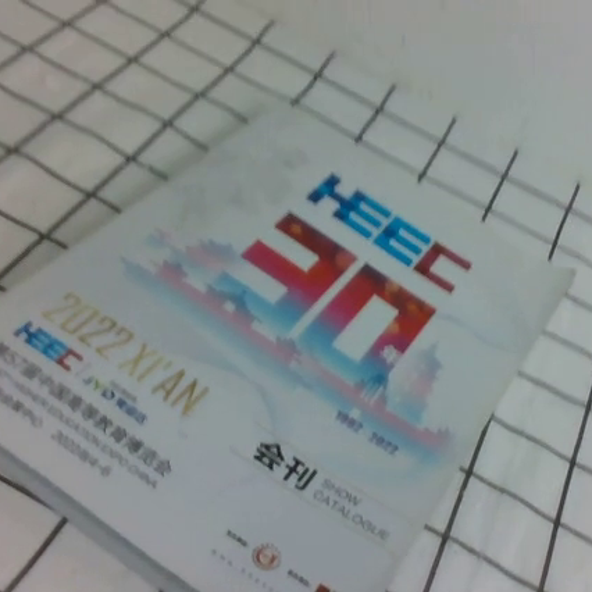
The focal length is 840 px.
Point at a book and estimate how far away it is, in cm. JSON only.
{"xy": [273, 377], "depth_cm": 39.9}
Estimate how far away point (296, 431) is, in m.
0.38
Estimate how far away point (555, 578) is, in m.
0.39
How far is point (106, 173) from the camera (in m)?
0.47
